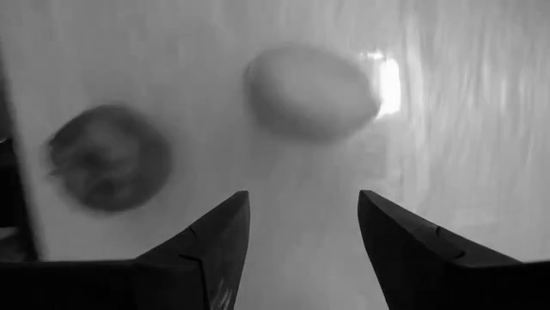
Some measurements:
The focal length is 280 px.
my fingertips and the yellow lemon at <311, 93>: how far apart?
About 8.3 cm.
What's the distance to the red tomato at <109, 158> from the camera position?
About 15.7 cm.
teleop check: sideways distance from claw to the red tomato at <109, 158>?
Left: 10.5 cm.
